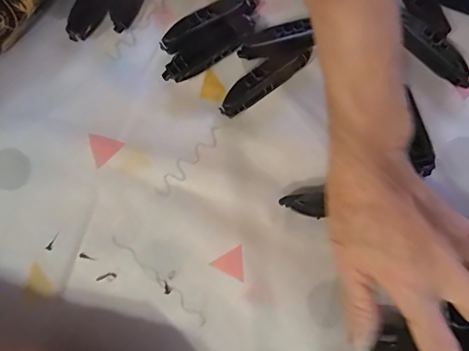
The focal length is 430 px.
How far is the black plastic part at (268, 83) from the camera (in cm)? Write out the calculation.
Edge pixels: (221, 113), (308, 48)
Real size ≈ 8.6 cm
Size in the image = sqrt((308 - 221)^2 + (113 - 48)^2) = 109 px
Depth = focal length * real size / size in the image = 430 * 8.6 / 109 = 33.9 cm
